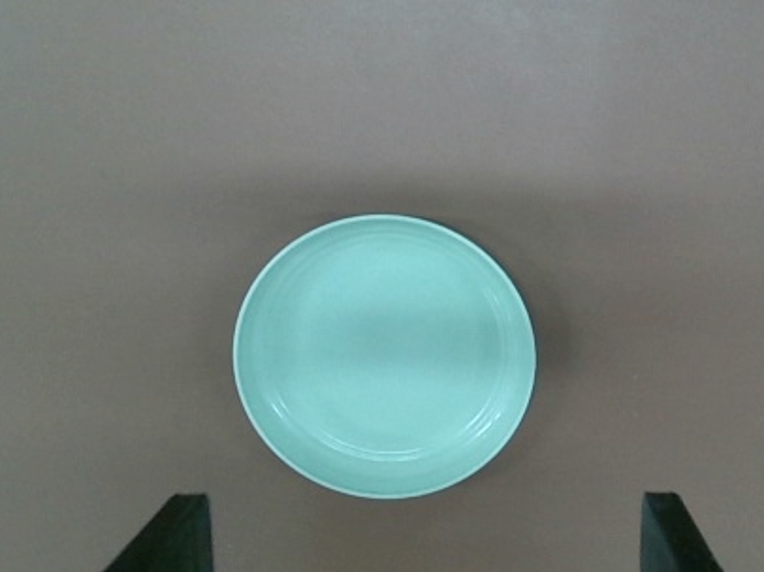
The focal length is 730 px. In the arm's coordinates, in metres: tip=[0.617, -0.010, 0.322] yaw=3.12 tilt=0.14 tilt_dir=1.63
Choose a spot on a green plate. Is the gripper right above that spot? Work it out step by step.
Green plate: pixel (386, 339)
Spot straight below the gripper: (452, 213)
Offset right in the image ≈ -0.047 m
Offset up in the image ≈ -0.085 m
Image right, in the arm's axes = (cos(yaw), sin(yaw)) = (cos(3.12), sin(3.12)) = (-1.000, 0.022)
Image up, in the arm's axes = (-sin(yaw), cos(yaw)) = (-0.022, -1.000)
Move = offset right × image right + offset up × image up = -0.047 × (-1.000, 0.022) + (-0.085) × (-0.022, -1.000) = (0.049, 0.084) m
Target = tip + move = (0.617, -0.010) + (0.049, 0.084) = (0.666, 0.074) m
Length of the move = √(0.049² + 0.084²) = 0.097 m
Lined up (within 0.02 m)? 0.097 ≥ 0.02, so no
